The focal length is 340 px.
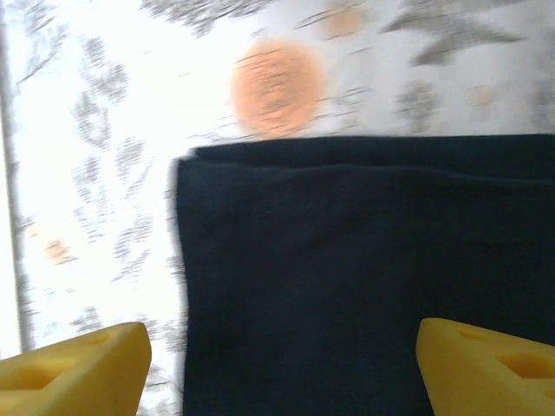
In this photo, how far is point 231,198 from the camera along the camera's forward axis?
14.5 cm

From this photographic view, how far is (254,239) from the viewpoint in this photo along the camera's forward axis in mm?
146

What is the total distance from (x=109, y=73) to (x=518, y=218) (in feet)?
0.600

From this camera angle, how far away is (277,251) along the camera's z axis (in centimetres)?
14.6

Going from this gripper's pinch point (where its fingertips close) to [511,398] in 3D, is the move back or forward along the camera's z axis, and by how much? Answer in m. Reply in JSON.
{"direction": "back", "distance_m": 0.035}

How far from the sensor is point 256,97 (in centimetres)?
14.5

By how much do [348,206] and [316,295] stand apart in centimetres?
4.0

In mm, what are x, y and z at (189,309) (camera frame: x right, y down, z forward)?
(-40, 45, 149)

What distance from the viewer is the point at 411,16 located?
0.145 m

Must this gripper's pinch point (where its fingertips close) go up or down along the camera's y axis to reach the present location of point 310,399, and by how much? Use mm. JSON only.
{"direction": "down", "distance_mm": 47}

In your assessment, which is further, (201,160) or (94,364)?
(201,160)

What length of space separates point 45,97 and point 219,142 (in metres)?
0.076

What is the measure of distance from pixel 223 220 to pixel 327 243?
4.6 cm

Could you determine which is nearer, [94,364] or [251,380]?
[94,364]

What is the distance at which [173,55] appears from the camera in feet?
0.466

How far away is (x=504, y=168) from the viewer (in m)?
0.146

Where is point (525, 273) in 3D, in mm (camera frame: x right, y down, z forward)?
(103, 28, 141)

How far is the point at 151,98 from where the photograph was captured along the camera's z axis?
0.143 m

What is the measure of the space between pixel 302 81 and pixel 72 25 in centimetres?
9.9

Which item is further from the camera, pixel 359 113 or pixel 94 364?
pixel 359 113

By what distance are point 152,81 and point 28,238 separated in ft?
0.283

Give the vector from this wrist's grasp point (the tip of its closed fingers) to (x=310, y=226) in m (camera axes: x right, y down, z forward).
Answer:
(0.012, -0.028, 0.051)

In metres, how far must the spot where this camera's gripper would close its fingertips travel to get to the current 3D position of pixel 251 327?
0.058

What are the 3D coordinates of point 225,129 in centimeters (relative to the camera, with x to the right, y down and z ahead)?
(-2.3, -3.3, 14.5)

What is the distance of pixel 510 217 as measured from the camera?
0.464 feet
